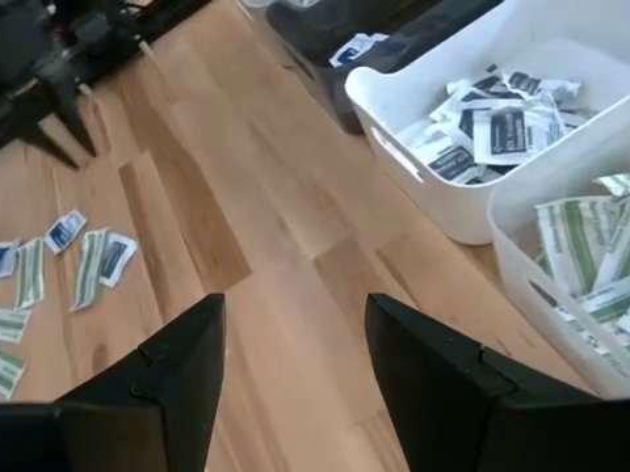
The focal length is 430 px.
Which way should a virtual pan shift the view, left or right, so that the white bin at pixel (592, 41) drifts toward the centre? -> right
Imagine arms parked at each side of the frame. Which arm, right or left, would need to stretch less to reach the white bin at pixel (592, 41)? -> right
If you push the green-and-white packet at pixel (575, 220) toward the centre of the photo, on which side of it are you, right or left? -> right
